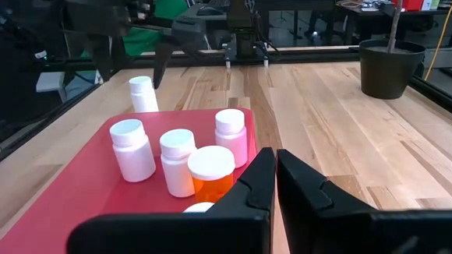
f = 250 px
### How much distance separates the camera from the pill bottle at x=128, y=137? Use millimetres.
288 mm

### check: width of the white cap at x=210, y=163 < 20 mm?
nope

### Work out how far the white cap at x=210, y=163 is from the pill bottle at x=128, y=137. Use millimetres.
113 mm

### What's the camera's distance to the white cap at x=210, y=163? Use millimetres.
242 mm

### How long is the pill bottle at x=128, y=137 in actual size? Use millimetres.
78 mm

